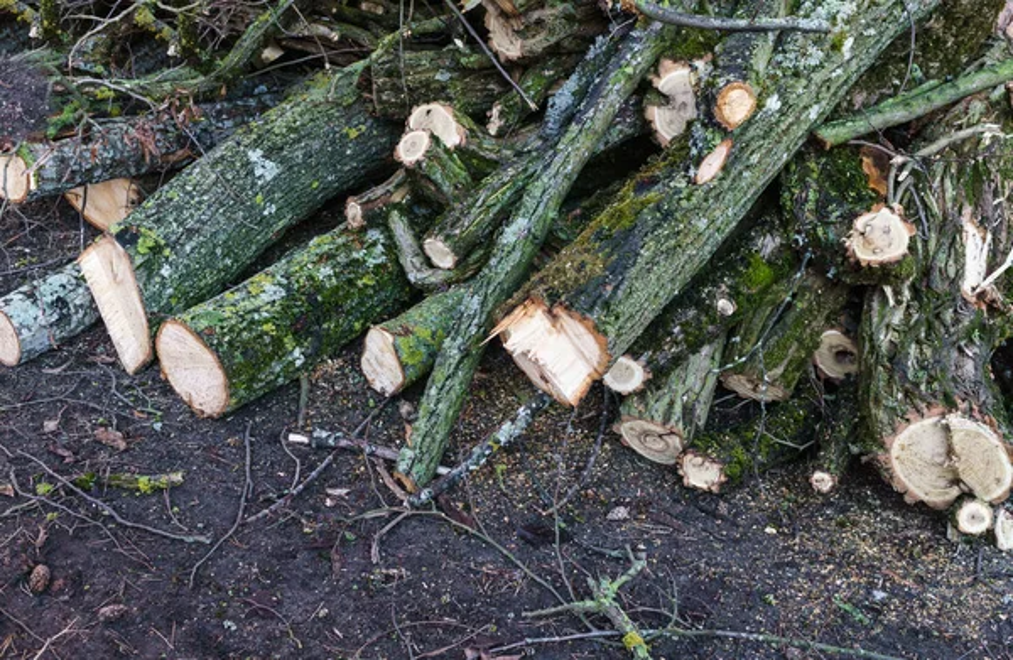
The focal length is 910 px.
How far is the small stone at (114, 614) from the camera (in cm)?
305.7
